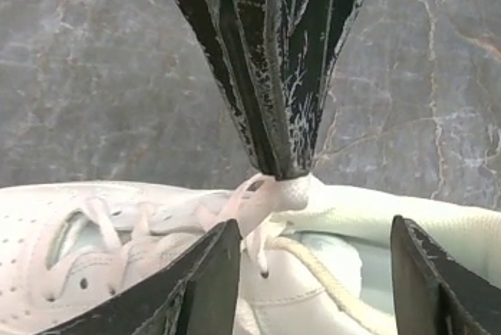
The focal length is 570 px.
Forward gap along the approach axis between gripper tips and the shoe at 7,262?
Approx. 34 millimeters
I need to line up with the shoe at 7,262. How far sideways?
127 millimeters left
